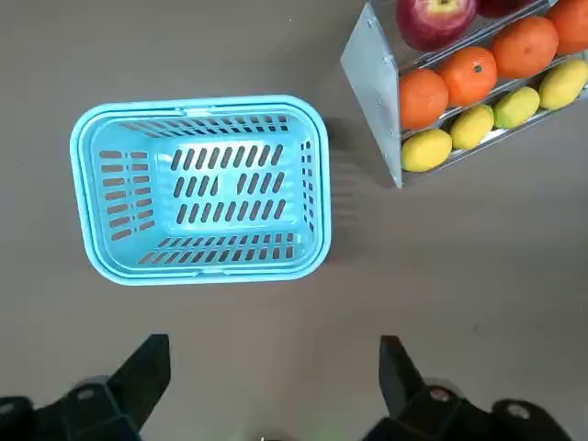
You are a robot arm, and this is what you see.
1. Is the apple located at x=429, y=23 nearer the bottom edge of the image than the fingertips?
no
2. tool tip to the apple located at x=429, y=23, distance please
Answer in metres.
0.343
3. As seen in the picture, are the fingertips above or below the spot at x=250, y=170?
below
